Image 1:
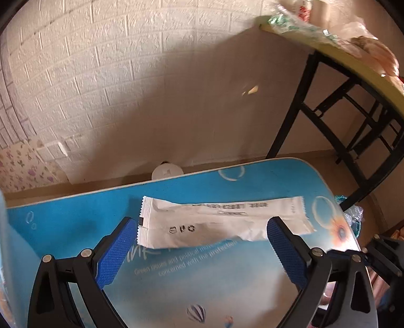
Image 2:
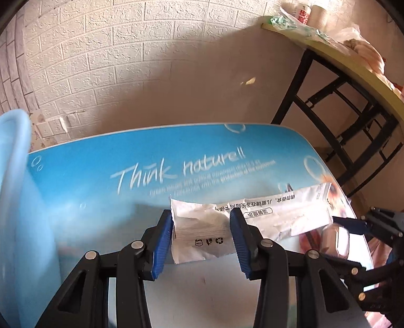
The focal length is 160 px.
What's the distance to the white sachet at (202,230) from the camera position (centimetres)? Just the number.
11.3
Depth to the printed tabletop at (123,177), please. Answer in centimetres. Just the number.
14.8
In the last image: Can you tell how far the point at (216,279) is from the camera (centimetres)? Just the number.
10.1
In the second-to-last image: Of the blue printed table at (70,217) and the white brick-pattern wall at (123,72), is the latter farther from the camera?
yes
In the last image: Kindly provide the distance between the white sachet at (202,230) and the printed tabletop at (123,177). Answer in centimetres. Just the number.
9.3
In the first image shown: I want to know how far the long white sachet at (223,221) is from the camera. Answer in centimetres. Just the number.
13.6
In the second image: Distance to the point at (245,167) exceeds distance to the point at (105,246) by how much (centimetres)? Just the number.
8.0
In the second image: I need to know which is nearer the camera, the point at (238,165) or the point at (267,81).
point at (238,165)
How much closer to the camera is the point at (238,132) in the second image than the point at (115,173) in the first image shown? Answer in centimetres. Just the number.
49.2
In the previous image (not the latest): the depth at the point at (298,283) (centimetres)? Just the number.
5.2
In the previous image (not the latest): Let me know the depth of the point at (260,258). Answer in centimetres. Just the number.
12.9
